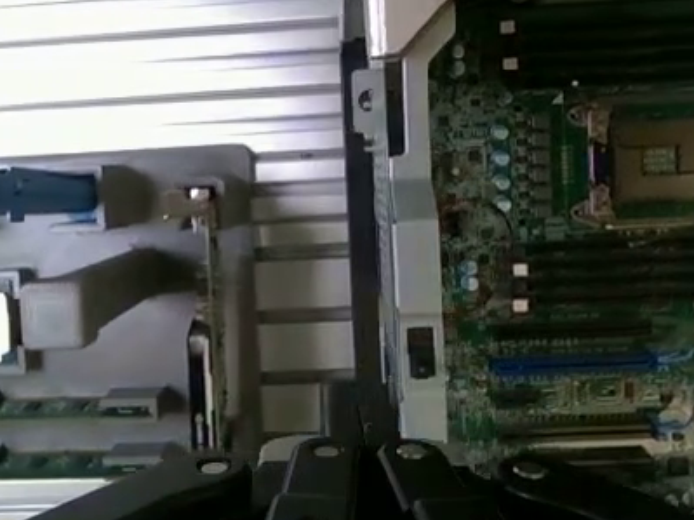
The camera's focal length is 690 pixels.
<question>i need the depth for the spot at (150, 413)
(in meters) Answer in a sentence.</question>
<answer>The distance between the lens and the spot at (150, 413) is 0.408 meters.</answer>
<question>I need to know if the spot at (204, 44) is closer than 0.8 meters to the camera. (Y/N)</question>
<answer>Y</answer>
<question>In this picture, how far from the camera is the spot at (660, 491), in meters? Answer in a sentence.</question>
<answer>Along the camera's viewing axis, the spot at (660, 491) is 0.425 meters out.</answer>
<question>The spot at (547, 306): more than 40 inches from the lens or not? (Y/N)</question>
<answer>N</answer>
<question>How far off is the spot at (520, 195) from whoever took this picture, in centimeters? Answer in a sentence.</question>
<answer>The z-distance from the camera to the spot at (520, 195) is 40.0 centimeters.</answer>
